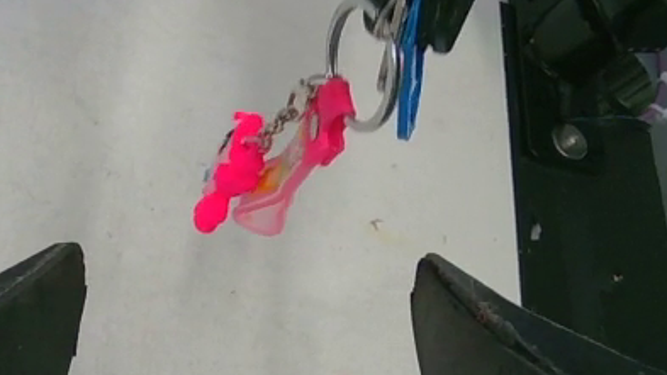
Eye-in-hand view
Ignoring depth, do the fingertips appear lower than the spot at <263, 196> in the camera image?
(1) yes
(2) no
1
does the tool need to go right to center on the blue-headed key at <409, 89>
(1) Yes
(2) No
1
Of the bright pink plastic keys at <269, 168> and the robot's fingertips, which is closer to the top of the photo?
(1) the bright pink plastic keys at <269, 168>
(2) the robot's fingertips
1
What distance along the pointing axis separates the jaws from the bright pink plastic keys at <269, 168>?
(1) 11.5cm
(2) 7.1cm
2
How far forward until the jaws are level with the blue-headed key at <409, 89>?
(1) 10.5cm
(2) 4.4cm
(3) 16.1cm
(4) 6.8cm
2
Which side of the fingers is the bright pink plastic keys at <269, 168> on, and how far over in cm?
Right by 0.4cm.
